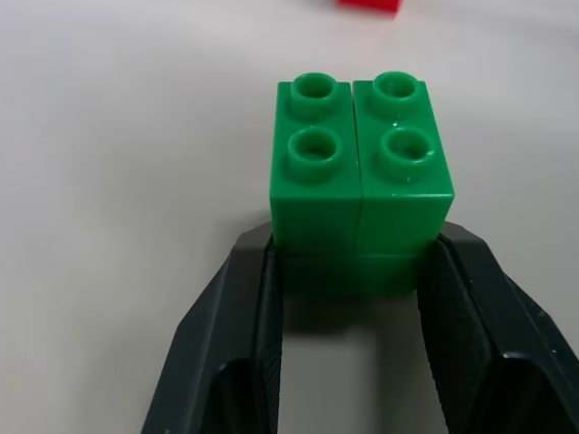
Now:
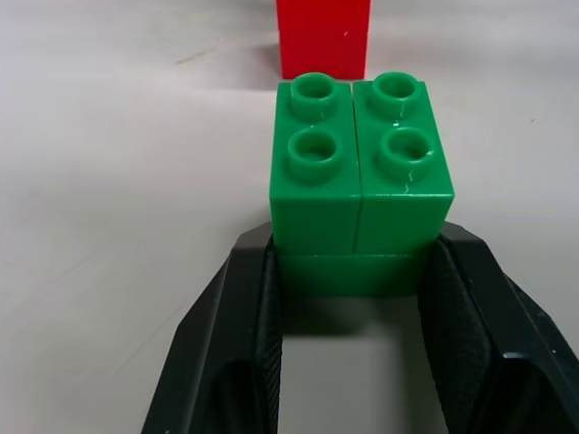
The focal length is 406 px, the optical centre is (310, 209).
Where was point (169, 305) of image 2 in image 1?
[227, 100]
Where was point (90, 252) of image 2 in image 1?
[187, 73]
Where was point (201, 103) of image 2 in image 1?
[277, 15]
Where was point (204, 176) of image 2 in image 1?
[266, 50]
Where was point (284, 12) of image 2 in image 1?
out of view
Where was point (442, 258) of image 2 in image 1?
on the gripper
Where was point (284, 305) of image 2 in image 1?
on the gripper
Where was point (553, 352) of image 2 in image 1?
on the gripper
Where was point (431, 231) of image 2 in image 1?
on the gripper
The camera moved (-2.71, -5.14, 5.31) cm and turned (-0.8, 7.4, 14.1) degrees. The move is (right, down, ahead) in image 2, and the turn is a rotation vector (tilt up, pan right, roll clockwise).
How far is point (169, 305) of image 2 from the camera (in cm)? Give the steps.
In image 1: (227, 100)
Lens distortion: small
Corrected for the turn = (227, 100) rotated by (0.8, -7.4, -14.1) degrees = (144, 121)
Disparity in y = 121 - 305 = -184 px
Pixels from centre = 121 - 209 = -88 px
Depth = (focal length * move down - pixels from centre * move ahead) / disparity = (406 * (-5.14) - (-88) * 5.31) / (-184) = (-2086.84 - (-467.28)) / (-184) = -1619.56 / (-184) = 8.8 cm
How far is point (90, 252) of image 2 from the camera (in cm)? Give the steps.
In image 1: (187, 73)
Lens distortion: small
Corrected for the turn = (187, 73) rotated by (0.8, -7.4, -14.1) degrees = (94, 102)
Disparity in y = 102 - 252 = -150 px
Pixels from centre = 102 - 209 = -107 px
Depth = (focal length * move down - pixels from centre * move ahead) / disparity = (406 * (-5.14) - (-107) * 5.31) / (-150) = (-2086.84 - (-568.17)) / (-150) = -1518.67 / (-150) = 10.1 cm
